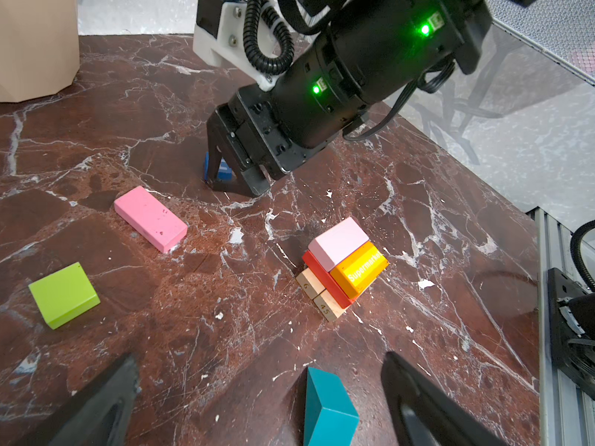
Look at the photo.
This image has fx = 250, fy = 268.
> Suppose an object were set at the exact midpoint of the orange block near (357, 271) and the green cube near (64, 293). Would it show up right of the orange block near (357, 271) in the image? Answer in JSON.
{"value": "no"}
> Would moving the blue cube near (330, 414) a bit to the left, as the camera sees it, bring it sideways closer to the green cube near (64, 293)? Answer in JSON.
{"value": "yes"}
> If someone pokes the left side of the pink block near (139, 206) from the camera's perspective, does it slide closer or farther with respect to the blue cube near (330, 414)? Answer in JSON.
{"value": "closer"}
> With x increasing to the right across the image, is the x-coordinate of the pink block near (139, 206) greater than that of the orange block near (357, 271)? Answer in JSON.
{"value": "no"}
